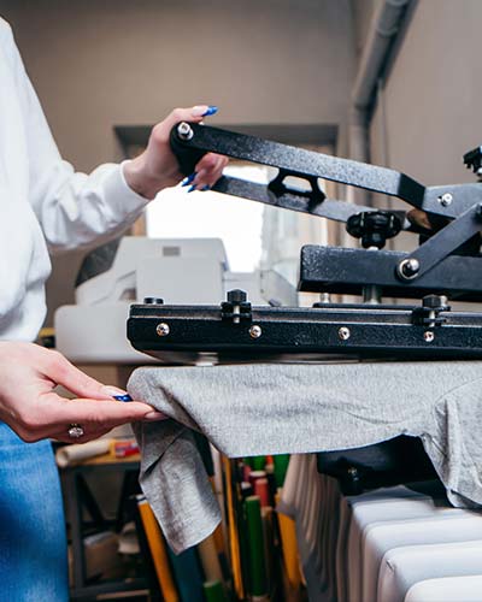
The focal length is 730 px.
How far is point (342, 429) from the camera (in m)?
1.332
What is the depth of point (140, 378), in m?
1.305
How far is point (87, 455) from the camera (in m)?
3.265
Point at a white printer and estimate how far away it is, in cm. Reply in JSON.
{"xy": [151, 279], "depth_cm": 267.4}
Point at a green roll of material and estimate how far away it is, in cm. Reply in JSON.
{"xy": [256, 547], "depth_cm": 262.8}
